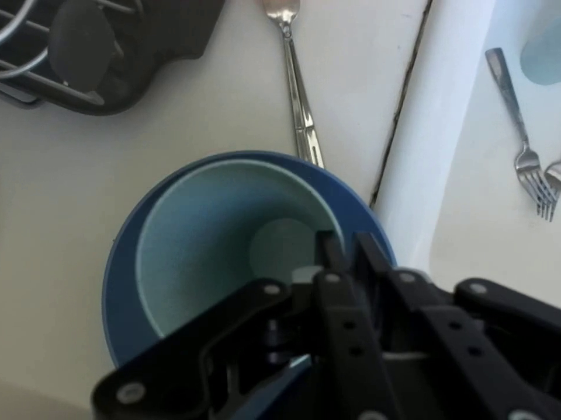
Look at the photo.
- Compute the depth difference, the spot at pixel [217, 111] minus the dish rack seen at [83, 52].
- 11.0 centimeters
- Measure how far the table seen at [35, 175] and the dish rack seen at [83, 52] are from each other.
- 14.8 centimeters
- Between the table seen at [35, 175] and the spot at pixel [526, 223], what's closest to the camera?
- the table seen at [35, 175]
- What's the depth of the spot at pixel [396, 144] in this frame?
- 30.2 centimeters
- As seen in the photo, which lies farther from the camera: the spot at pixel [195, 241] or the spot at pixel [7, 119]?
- the spot at pixel [7, 119]
